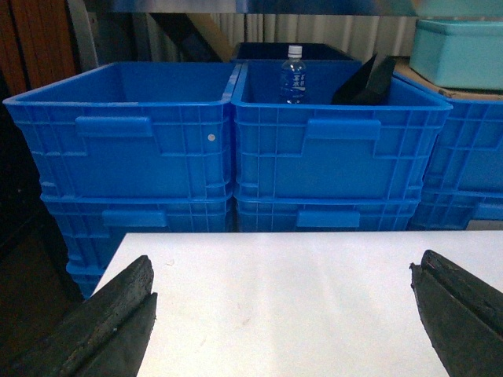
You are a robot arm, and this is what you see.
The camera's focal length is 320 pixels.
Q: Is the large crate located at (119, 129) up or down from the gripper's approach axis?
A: down
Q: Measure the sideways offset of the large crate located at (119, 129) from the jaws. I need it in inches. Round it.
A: left by 8
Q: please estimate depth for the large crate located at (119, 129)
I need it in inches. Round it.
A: 17
